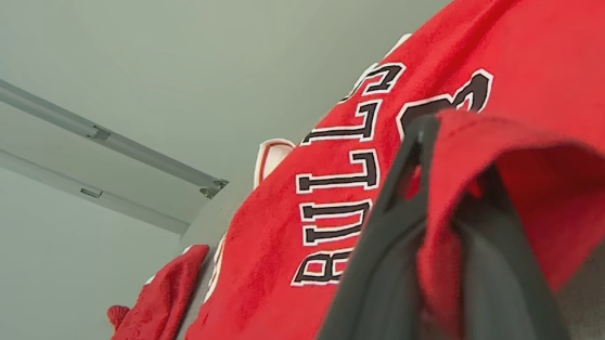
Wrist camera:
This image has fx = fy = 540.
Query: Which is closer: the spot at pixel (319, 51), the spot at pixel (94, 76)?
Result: spot at pixel (319, 51)
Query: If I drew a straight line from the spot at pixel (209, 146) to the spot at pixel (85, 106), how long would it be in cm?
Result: 21.4
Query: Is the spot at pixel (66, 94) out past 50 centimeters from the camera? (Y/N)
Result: Y
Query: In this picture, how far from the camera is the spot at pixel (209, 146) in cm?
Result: 102.9
